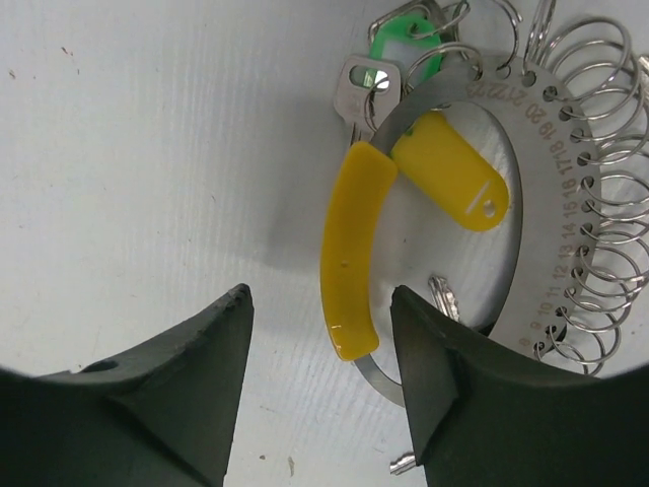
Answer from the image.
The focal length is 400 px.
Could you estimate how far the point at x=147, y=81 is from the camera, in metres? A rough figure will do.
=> 0.14 meters
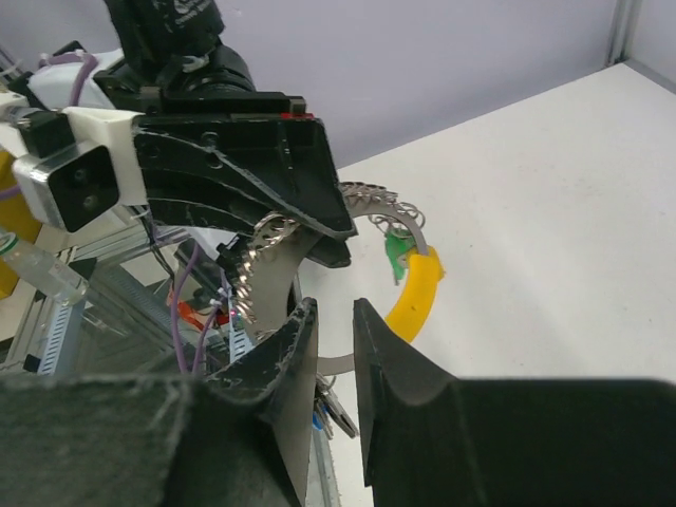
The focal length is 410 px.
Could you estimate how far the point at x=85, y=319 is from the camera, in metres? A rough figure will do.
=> 0.84 meters
